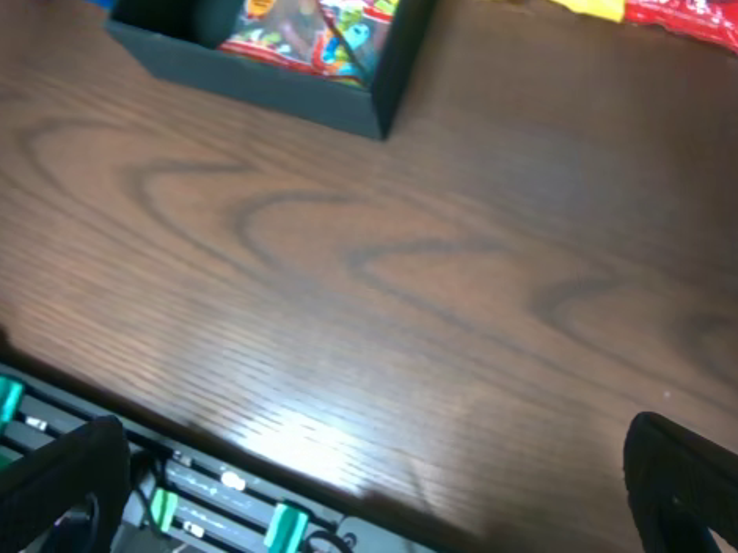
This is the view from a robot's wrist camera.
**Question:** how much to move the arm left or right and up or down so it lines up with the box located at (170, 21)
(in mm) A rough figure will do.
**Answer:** left 161 mm, then up 82 mm

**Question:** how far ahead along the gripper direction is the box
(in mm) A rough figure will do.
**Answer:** roughly 374 mm

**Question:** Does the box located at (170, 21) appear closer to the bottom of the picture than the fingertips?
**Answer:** no

